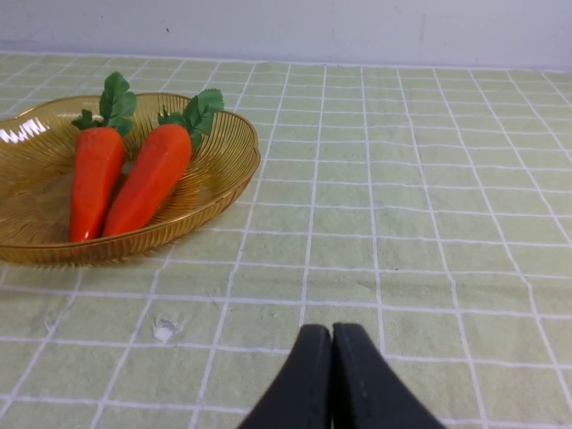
Not the pixel distance, the real one: how far is the cloth located at (457, 179) from the spot at pixel (510, 372)? [millimetres] Answer in a sentence. The cloth located at (457, 179) and the spot at pixel (510, 372) are 222 mm apart.
Which is at less depth: the spot at pixel (479, 192) or the spot at pixel (261, 40)? Answer in a sentence. The nearer to the camera, of the spot at pixel (479, 192) and the spot at pixel (261, 40), is the spot at pixel (479, 192).
The spot at pixel (301, 400) is how far from the spot at pixel (251, 401)? [millimetres] Answer in a sentence. The straight-line distance between the spot at pixel (251, 401) and the spot at pixel (301, 400) is 212 mm.
is the spot at pixel (570, 301) behind the cloth located at (457, 179) depth-wise No
